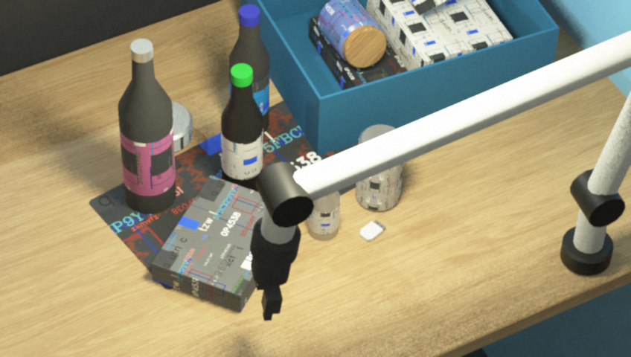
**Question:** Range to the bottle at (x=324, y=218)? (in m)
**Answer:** 2.65

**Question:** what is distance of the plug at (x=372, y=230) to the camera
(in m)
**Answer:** 2.69

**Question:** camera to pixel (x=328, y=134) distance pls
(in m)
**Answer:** 2.77

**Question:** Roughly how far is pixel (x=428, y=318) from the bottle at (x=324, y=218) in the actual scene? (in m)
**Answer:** 0.21

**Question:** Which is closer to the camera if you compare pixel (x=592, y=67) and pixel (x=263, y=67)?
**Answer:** pixel (x=592, y=67)

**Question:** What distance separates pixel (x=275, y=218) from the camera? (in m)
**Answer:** 2.29

